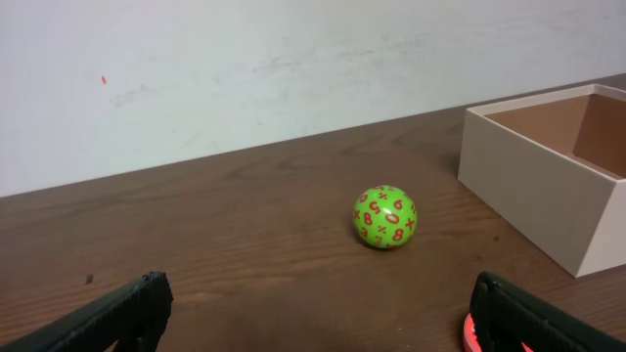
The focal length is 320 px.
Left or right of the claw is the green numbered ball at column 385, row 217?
Right

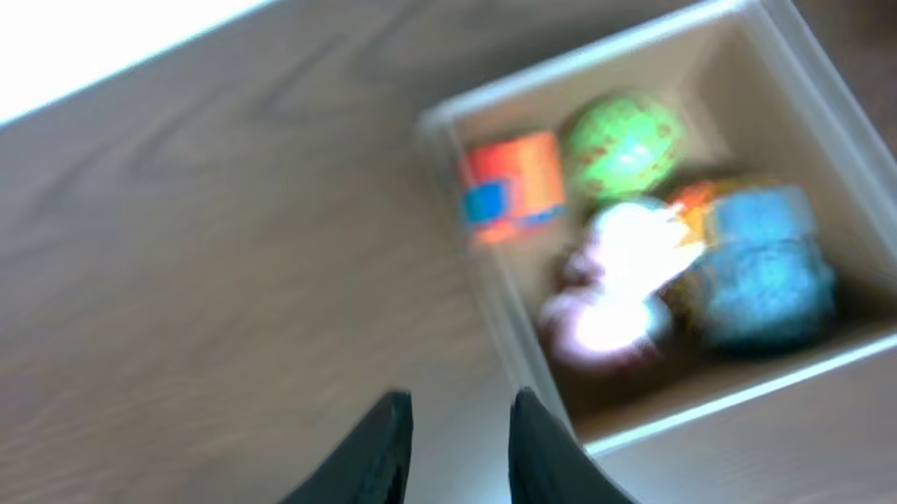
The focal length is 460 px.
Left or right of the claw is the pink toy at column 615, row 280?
Right

